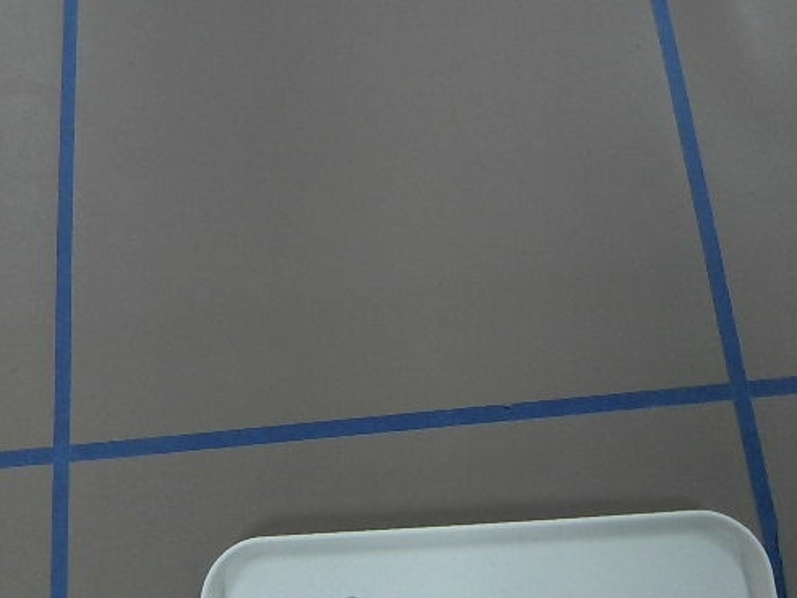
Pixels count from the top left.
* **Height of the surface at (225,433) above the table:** 0.000 m.
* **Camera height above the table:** 0.449 m.
